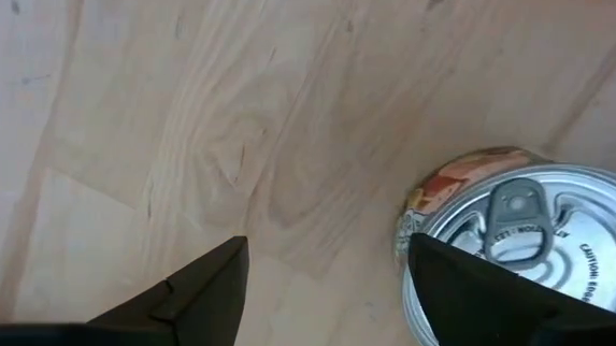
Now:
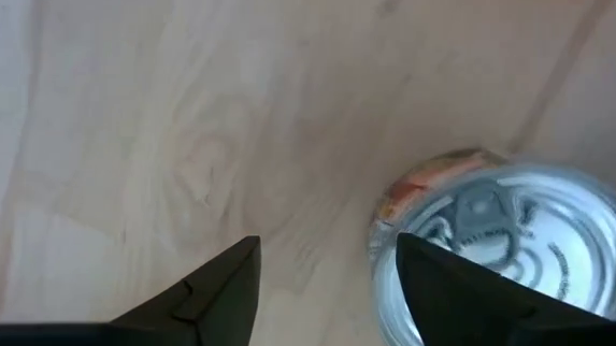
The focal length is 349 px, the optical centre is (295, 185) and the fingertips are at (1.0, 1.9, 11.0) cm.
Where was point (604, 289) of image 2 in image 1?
out of view
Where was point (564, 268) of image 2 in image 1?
[594, 268]
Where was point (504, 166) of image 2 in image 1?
[544, 164]
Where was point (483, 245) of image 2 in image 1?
[515, 241]
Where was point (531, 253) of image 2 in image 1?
[562, 252]
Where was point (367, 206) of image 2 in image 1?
[397, 197]
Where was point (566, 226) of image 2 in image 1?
[600, 228]
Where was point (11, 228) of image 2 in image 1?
[35, 195]
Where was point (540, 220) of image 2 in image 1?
[575, 221]
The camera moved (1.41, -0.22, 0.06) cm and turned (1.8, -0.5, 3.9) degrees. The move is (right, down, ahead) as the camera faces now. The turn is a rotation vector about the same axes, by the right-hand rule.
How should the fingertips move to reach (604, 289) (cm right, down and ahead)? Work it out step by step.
In image 1: out of view, so can't triangulate
Depth ≈ 11.1 cm
Right of the camera ≈ 10.0 cm
Down from the camera ≈ 3.4 cm
Offset = (right, down, depth) - fingertips = (10.0, 3.4, 11.1) - (1.0, 1.9, 11.0) = (9.0, 1.5, 0.1) cm
Between the fingers? no
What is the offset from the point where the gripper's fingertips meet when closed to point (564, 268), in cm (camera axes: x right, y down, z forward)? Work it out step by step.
In image 1: (594, 268)
Lens distortion: small
Without the rotation = (594, 268) rotated by (-1.8, 0.5, -3.9) degrees = (607, 259)
Disparity in x = 607 - 564 = 43 px
Pixels from centre = 607 - 295 = 312 px
Depth = (focal length · move right - pixels from centre · move ahead) / disparity = (349 · 1.41 - 312 · 0.06) / 43 = (492.09 - 18.72) / 43 = 473.37 / 43 = 11.0 cm
Right of the camera = (x - centre x) · depth / focal length = (564 - 295) · 11.0 / 349 = 8.5 cm
Down from the camera = (y - centre y) · depth / focal length = (268 - 185) · 11.0 / 349 = 2.6 cm
Offset = (right, down, depth) - fingertips = (8.5, 2.6, 11.0) - (1.0, 1.9, 11.0) = (7.5, 0.7, 0.0) cm
Between the fingers? no
